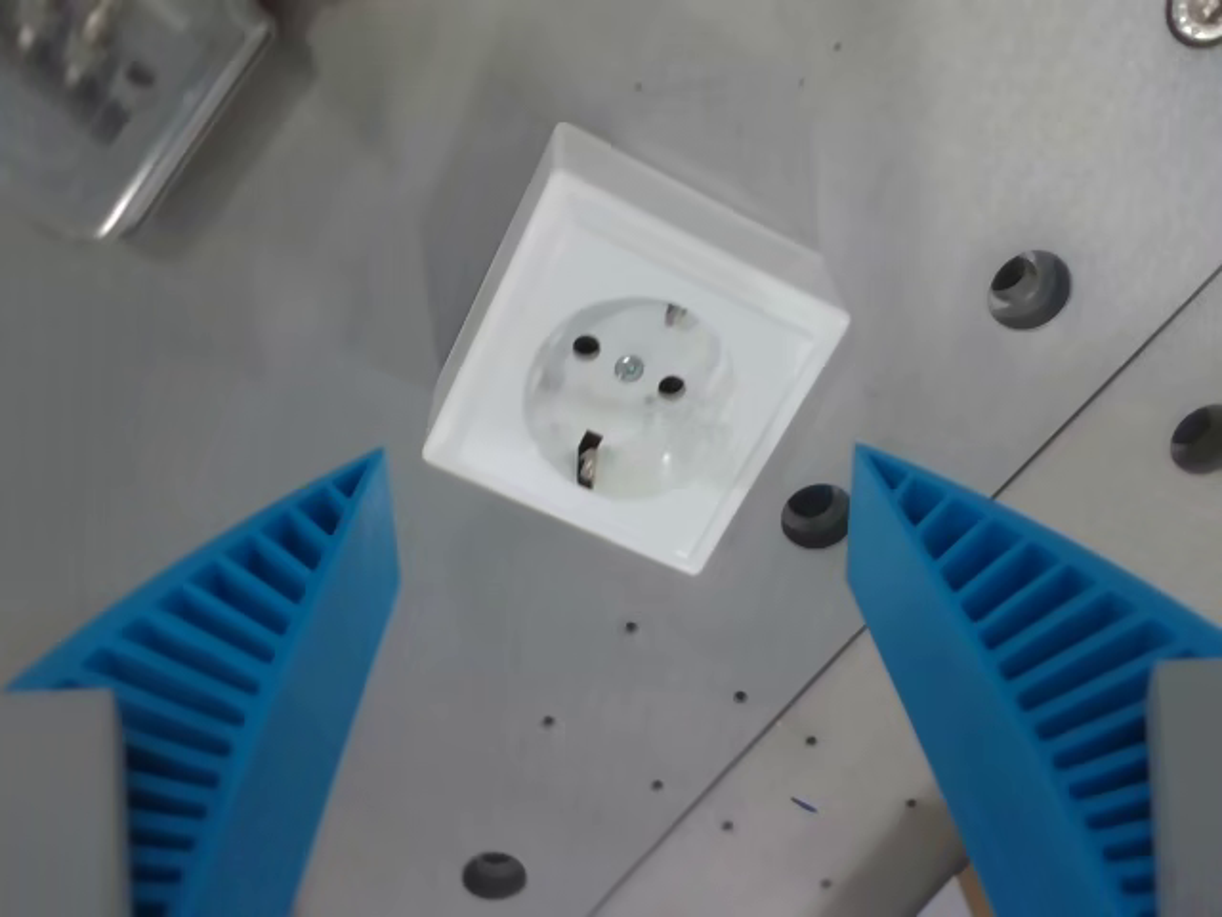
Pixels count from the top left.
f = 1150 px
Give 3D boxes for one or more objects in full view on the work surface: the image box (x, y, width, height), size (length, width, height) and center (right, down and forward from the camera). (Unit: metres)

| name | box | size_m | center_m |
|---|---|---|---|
| white power socket | [424, 124, 426, 451] | [0.061, 0.061, 0.052] | [0.003, -0.025, 0.234] |

